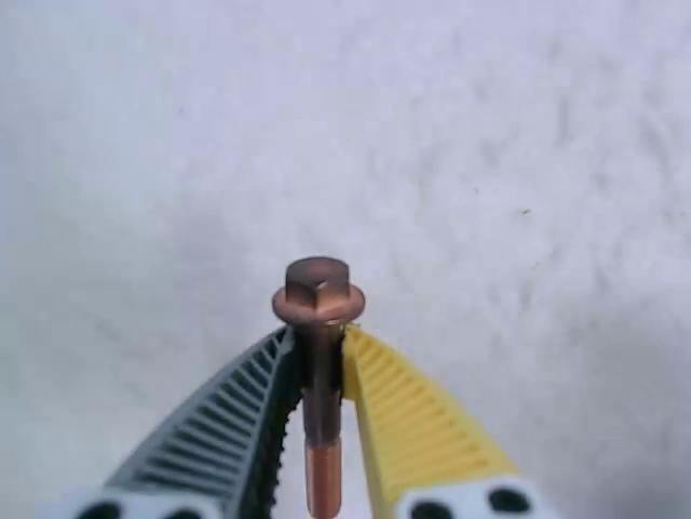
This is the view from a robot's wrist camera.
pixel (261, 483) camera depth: 3.4 inches
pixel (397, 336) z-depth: 6.8 inches
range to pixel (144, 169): 6.8 inches
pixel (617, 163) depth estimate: 6.6 inches
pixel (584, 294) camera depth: 6.7 inches
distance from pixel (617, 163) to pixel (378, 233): 3.3 inches
